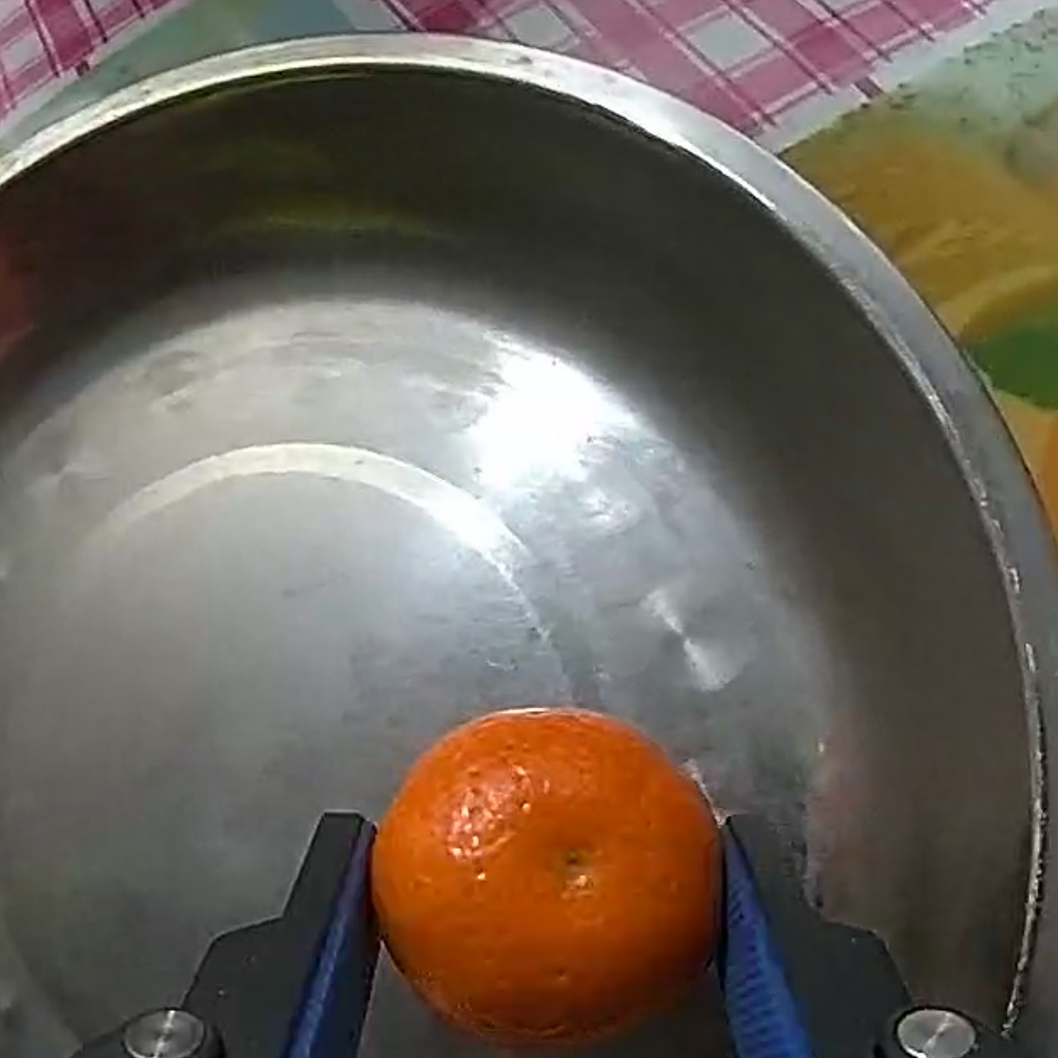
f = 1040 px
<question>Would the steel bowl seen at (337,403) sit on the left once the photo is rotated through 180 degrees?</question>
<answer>no</answer>
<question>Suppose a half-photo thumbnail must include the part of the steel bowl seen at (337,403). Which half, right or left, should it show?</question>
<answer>left</answer>
